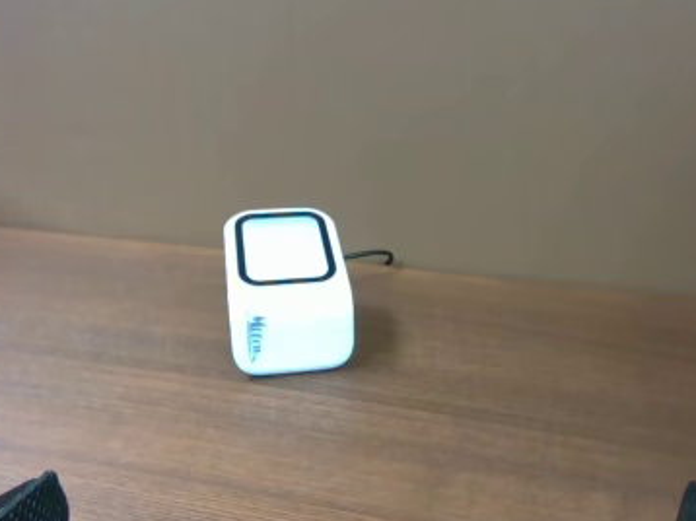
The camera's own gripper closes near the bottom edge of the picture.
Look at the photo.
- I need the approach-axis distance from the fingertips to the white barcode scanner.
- 0.350 metres
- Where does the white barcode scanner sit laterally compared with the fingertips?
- left by 0.063 metres
